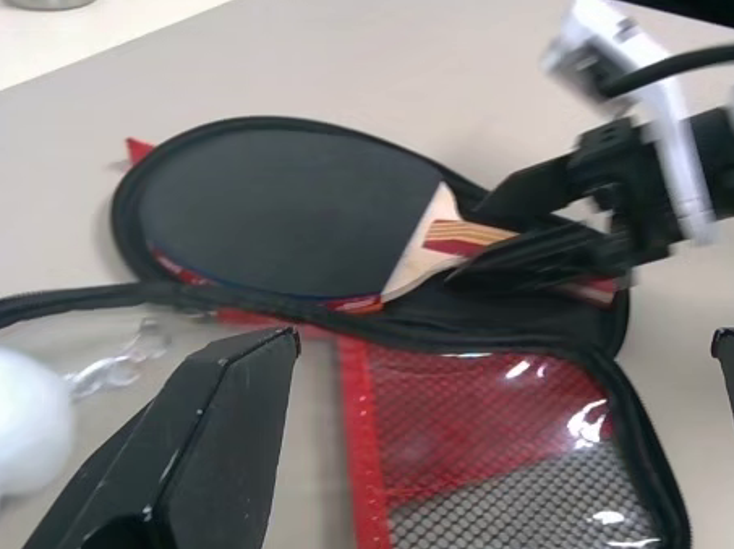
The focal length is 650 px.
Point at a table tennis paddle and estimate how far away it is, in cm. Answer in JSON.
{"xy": [329, 214], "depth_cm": 33.7}
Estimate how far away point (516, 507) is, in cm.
22.9
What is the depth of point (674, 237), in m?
0.263
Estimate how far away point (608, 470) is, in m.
0.245
